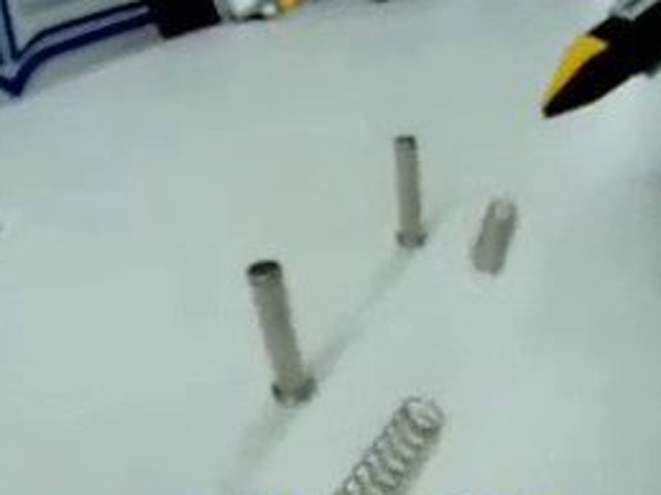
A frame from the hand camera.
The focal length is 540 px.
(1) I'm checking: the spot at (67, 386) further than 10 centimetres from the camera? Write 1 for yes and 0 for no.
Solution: 1
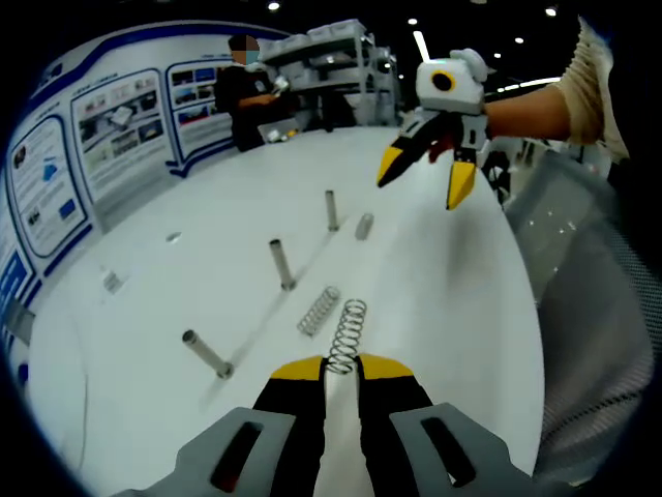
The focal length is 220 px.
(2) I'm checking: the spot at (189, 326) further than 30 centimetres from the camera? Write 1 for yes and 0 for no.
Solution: 0
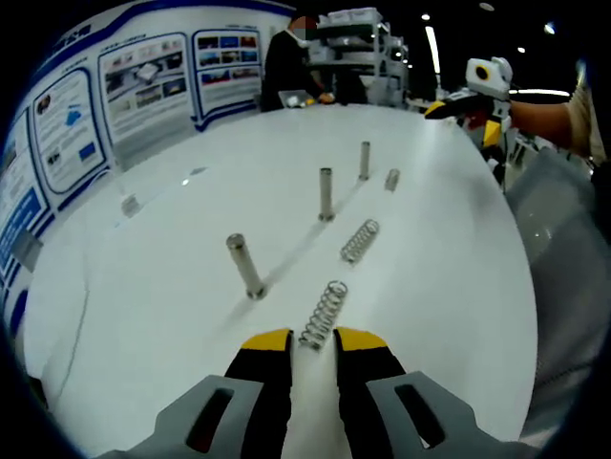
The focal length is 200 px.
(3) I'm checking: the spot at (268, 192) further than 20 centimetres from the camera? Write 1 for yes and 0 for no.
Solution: 1
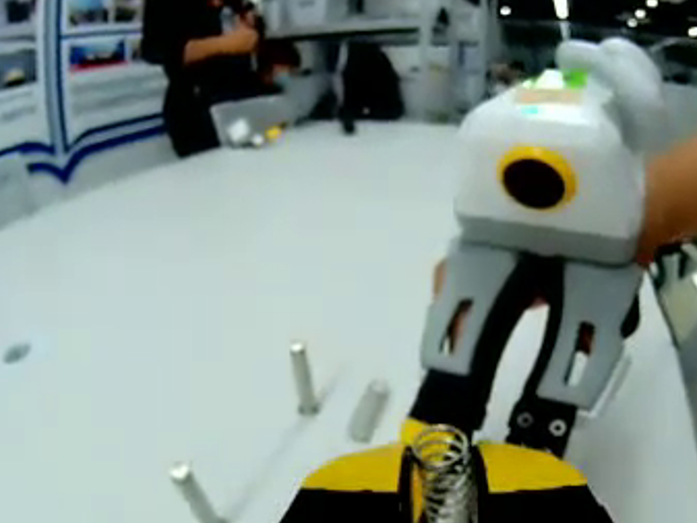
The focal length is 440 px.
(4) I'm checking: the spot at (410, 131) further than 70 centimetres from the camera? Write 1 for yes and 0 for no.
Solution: 1
